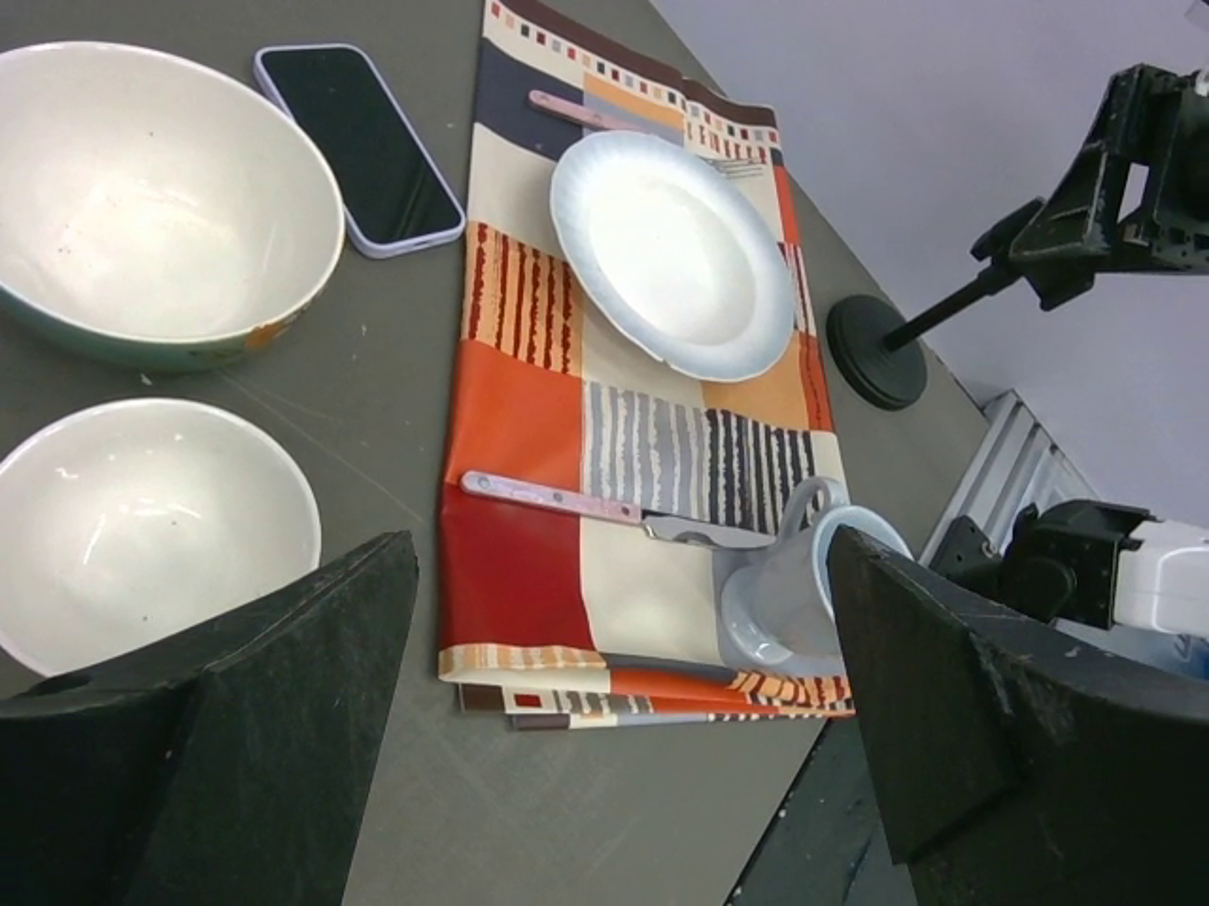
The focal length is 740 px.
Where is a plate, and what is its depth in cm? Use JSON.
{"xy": [669, 250], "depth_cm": 55.7}
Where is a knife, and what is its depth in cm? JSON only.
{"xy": [665, 527], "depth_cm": 47.0}
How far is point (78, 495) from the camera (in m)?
0.291
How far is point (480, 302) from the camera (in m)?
0.457
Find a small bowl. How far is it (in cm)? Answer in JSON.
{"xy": [174, 216], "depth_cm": 37.5}
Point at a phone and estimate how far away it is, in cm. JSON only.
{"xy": [401, 206], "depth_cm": 45.5}
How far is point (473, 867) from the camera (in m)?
0.344
